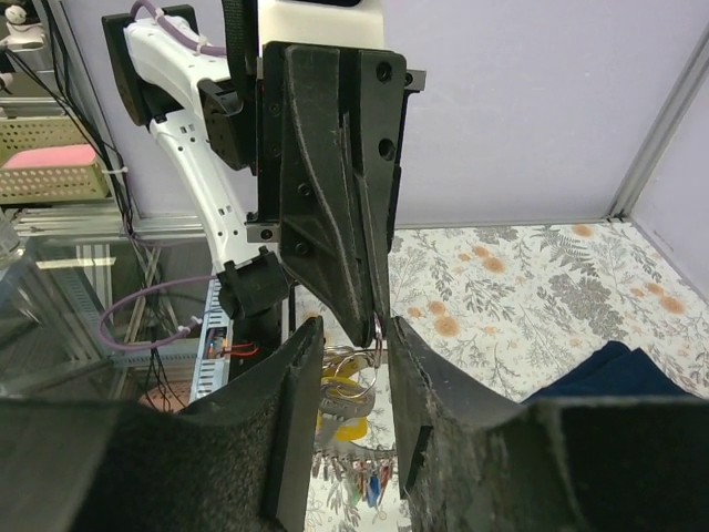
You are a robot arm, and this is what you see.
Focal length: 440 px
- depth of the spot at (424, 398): 8cm
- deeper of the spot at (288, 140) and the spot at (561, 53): the spot at (561, 53)
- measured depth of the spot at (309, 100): 17cm
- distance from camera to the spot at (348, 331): 17cm
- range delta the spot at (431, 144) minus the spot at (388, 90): 62cm
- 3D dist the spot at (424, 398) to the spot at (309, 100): 13cm
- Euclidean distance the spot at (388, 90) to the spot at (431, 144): 65cm
